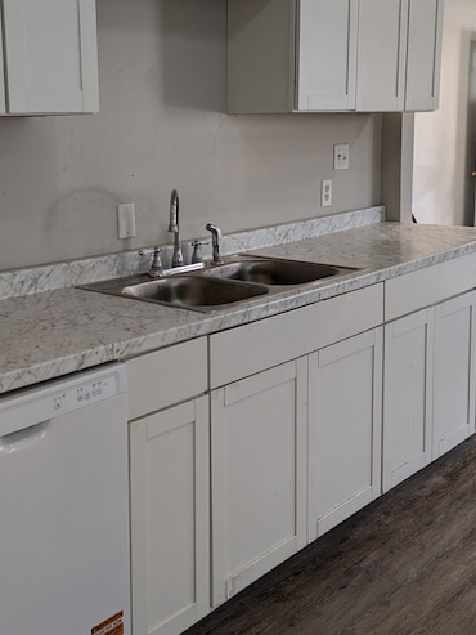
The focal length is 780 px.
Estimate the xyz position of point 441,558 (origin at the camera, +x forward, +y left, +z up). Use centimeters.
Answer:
(274, -66, -78)

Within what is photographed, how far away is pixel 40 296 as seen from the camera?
2.28 meters

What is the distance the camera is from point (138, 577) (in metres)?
1.98

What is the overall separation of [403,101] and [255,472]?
1840 mm

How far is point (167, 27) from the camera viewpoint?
2.63 meters

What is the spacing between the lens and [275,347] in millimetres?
2298

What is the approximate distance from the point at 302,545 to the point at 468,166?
580 cm

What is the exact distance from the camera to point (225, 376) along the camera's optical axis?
2.14m

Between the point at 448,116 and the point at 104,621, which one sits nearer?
the point at 104,621

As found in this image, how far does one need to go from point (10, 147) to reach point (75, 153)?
242 mm

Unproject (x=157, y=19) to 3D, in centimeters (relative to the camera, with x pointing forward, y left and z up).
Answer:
(259, 27, 102)

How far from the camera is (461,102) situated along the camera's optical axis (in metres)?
7.28

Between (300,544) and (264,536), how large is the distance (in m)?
0.22

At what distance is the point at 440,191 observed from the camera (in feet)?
23.7

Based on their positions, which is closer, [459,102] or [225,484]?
[225,484]

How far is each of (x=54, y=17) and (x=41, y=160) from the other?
1.71 feet

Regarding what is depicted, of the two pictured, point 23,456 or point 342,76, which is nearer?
point 23,456

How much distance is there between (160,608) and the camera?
2071mm

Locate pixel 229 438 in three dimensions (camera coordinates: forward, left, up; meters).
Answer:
(2.20, 0.03, -0.33)

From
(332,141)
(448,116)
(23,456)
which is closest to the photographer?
(23,456)

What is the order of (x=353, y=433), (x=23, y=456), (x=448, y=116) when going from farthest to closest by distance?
1. (x=448, y=116)
2. (x=353, y=433)
3. (x=23, y=456)

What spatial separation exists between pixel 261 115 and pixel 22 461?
1930mm

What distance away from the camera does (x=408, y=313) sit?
115 inches
